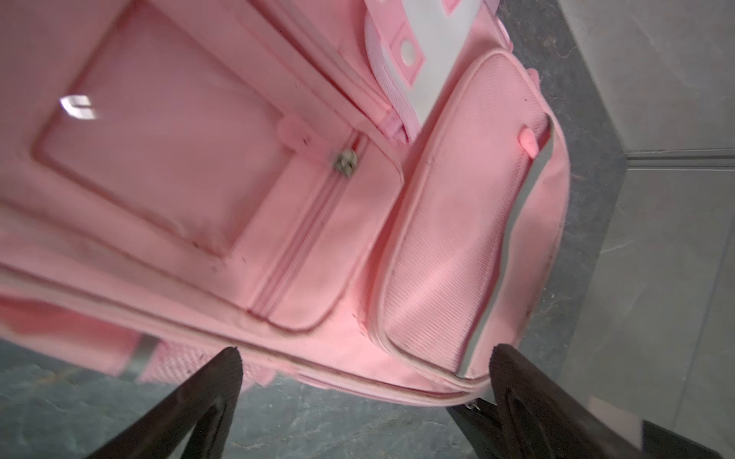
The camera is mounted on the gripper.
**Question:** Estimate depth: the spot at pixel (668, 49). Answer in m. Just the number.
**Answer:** 0.424

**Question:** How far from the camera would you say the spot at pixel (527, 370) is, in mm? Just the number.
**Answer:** 78

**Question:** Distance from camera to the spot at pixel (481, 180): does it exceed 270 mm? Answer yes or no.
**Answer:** no

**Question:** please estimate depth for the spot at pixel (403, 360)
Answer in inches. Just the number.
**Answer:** 6.4

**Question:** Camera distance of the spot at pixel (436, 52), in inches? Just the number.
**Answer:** 6.2

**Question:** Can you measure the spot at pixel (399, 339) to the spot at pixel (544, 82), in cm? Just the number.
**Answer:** 45.4

